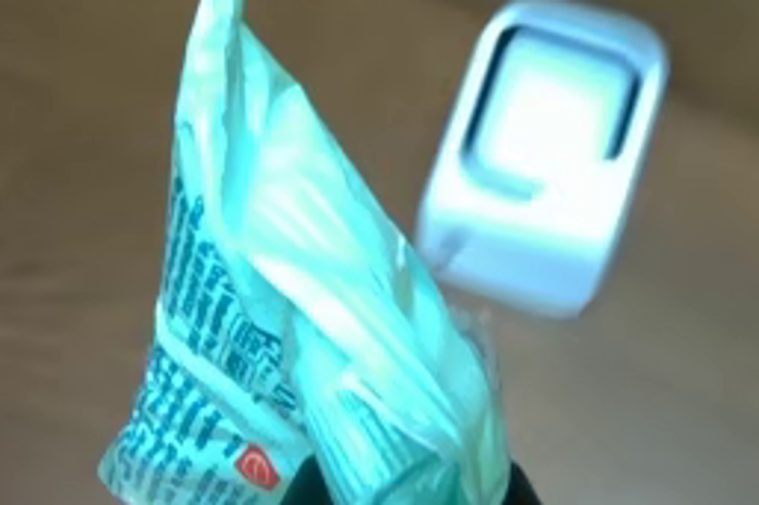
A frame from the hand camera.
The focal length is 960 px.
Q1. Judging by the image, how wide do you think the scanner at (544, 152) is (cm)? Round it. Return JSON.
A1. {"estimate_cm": 9}

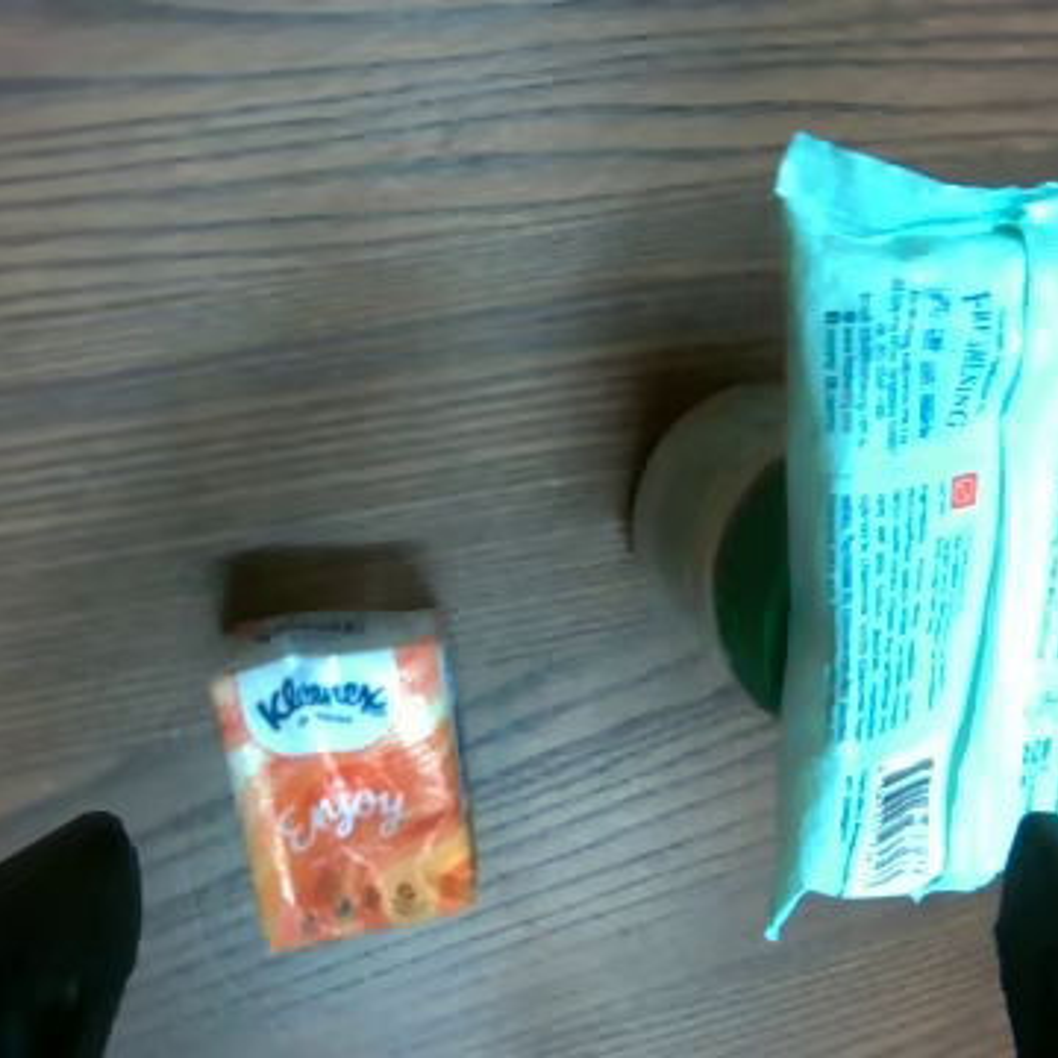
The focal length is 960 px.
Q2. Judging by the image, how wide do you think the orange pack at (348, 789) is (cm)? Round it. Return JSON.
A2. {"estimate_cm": 5}

